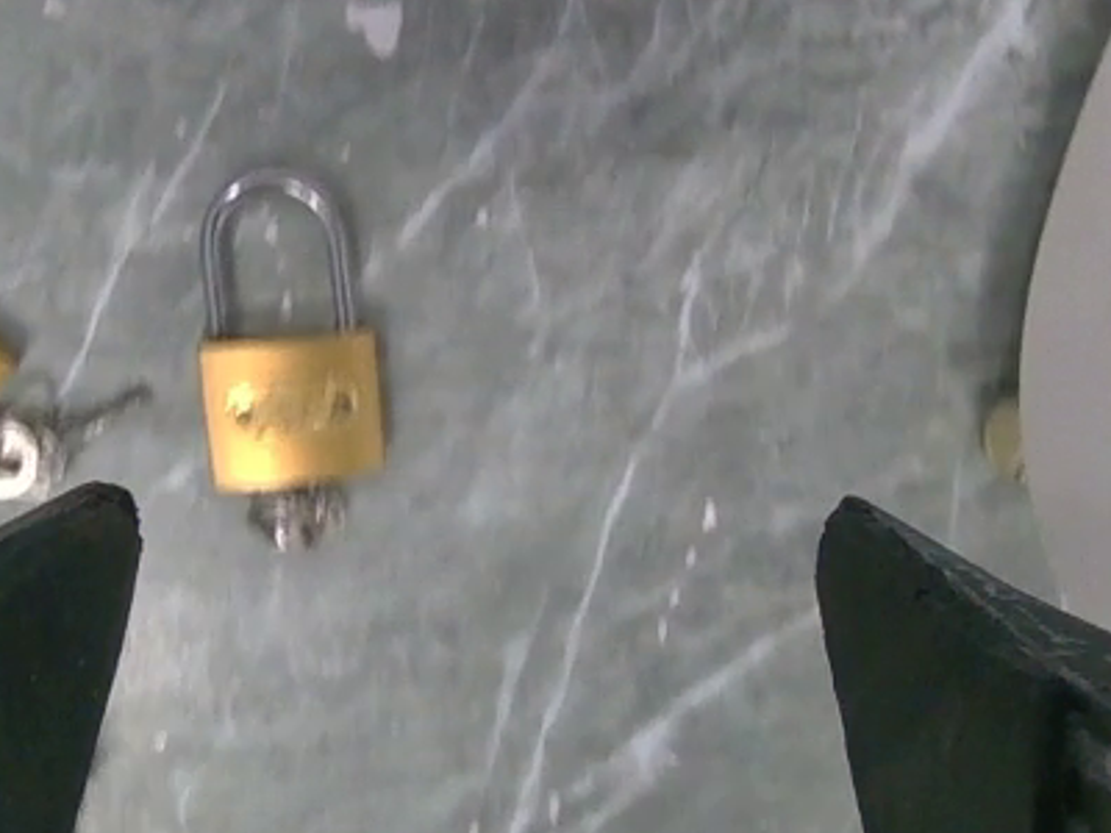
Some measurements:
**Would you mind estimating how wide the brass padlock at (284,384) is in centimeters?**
3.6 cm

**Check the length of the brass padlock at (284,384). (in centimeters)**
8.1 cm

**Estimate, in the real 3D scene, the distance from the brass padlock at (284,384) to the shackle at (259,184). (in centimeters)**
4.2 cm

